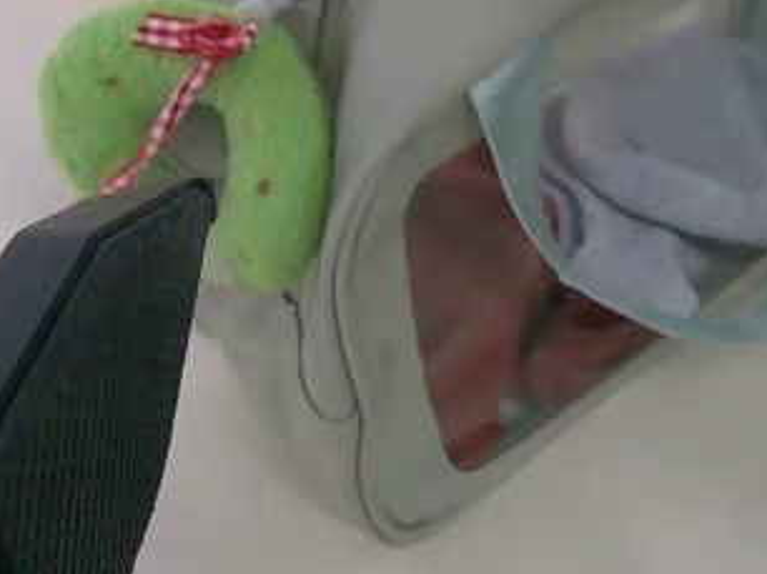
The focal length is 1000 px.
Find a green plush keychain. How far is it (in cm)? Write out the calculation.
Location: (149, 51)
Opposite edges: (62, 41), (327, 194)
Span in pixels = sqrt((327 - 62)**2 + (194 - 41)**2) = 306 px
True span ~ 6.1 cm
Depth = focal length * true span / span in pixels = 1000 * 6.1 / 306 = 19.9 cm
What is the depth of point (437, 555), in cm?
25.4
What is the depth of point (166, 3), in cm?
19.3
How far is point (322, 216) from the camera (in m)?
0.194
